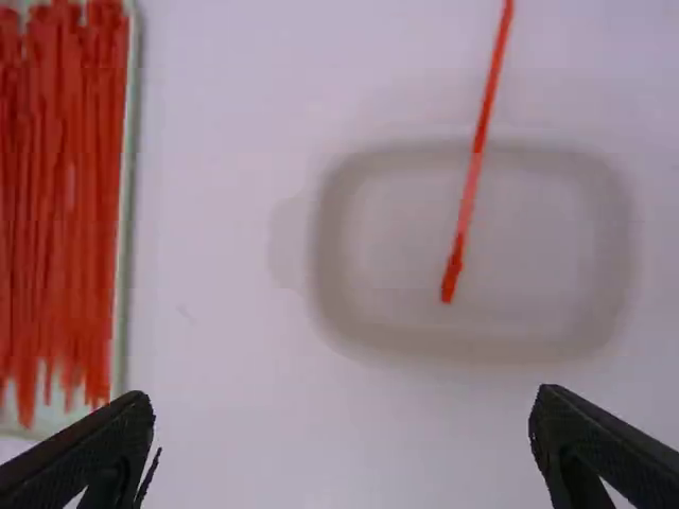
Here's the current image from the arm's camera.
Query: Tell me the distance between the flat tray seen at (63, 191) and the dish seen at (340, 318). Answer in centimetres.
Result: 25.4
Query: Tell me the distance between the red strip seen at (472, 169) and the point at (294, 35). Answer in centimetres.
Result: 16.3
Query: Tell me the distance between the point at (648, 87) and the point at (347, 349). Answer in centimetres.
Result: 24.7
